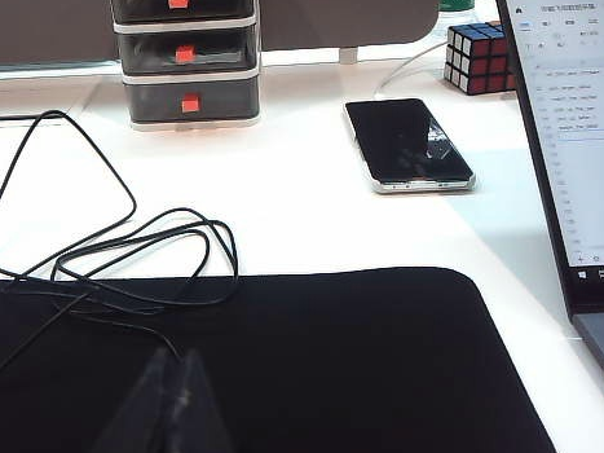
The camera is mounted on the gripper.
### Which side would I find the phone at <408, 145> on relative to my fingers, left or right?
I'd say right.

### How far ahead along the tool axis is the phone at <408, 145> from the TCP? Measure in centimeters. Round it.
36 centimeters in the pointing direction.

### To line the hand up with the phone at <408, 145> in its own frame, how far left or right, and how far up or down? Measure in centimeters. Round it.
Go 15 centimeters right and 17 centimeters down.

